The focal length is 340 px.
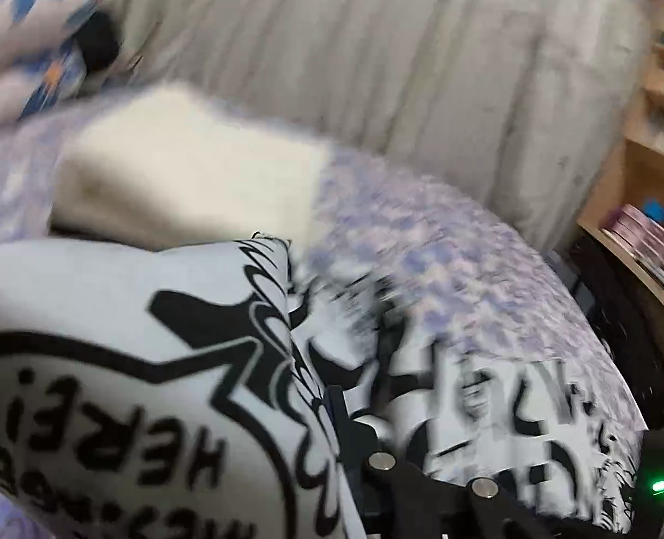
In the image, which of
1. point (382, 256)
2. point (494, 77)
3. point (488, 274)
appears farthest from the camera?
point (494, 77)

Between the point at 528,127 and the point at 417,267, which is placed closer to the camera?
the point at 417,267

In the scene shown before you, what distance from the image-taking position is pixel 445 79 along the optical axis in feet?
3.69

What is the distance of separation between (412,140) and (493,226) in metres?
0.48

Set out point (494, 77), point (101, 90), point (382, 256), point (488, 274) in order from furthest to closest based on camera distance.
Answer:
point (494, 77)
point (101, 90)
point (488, 274)
point (382, 256)

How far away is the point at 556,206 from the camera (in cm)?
118.4

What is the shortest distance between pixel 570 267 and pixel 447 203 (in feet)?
2.20

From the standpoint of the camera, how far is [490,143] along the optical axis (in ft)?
4.05

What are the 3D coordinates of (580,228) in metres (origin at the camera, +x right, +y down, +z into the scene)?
(1.083, -0.218, 1.170)

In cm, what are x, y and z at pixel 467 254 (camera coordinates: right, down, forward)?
(29.1, -3.7, 68.5)

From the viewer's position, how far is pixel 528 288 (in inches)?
28.37

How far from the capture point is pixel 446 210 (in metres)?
0.94

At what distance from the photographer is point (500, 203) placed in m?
1.32

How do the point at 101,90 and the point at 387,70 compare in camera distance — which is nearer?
the point at 101,90

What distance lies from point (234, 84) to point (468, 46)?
0.95 meters

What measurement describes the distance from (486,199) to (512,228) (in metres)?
0.18

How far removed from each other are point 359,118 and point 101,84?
1.02m

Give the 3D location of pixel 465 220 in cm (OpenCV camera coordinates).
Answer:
(39.6, -15.1, 93.9)

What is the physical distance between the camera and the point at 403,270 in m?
0.48

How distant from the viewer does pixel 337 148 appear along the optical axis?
3.495 feet

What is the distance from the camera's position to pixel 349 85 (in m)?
1.18

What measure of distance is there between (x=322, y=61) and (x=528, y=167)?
903 millimetres

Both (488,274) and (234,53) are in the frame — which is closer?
(488,274)
